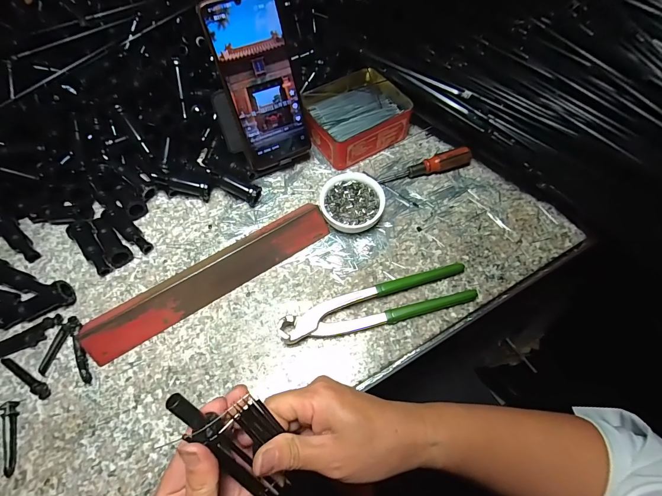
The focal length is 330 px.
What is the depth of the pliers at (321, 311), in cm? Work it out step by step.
Opposite edges: (279, 337), (464, 266)
Real span across the view ≈ 19.8 cm
Apparent span = √((464 - 279)² + (337 - 266)²) = 198 px
Depth = focal length · real span / apparent span = 330 · 19.8 / 198 = 33.0 cm
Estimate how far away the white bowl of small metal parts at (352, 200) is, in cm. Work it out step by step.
Opposite edges: (318, 202), (385, 202)
Real span across the view ≈ 7.8 cm
Apparent span = 385 - 318 = 67 px
Depth = focal length · real span / apparent span = 330 · 7.8 / 67 = 38.4 cm
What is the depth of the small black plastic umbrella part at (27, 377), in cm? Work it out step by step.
Opposite edges: (0, 359), (49, 396)
Real span across the view ≈ 5.7 cm
Apparent span = √((49 - 0)² + (396 - 359)²) = 61 px
Depth = focal length · real span / apparent span = 330 · 5.7 / 61 = 30.8 cm
